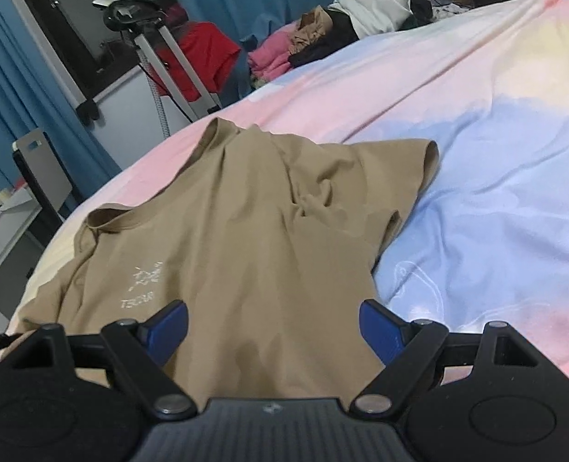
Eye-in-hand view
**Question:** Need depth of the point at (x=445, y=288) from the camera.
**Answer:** 186 mm.

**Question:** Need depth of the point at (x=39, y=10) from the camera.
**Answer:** 1218 mm.

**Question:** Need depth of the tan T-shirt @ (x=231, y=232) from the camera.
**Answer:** 296 mm.

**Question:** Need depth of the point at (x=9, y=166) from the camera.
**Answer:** 1482 mm.

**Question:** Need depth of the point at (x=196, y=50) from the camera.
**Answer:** 1123 mm.

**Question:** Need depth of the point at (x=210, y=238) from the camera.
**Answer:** 305 mm.

